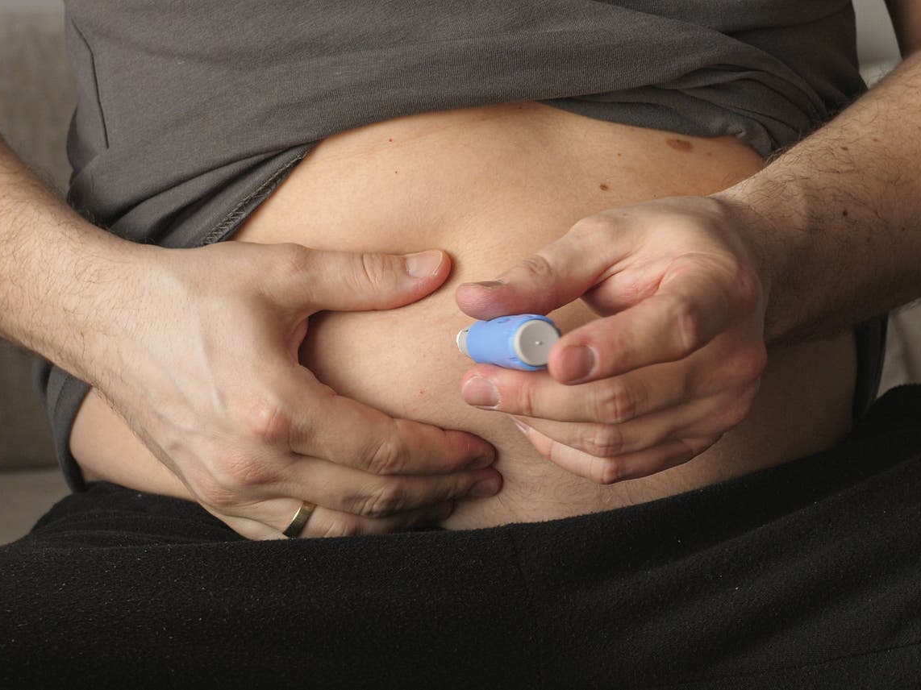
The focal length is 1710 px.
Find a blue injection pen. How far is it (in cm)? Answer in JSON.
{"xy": [510, 342], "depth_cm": 73.2}
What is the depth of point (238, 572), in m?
0.780
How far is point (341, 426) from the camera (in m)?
0.838
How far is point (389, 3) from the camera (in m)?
0.957
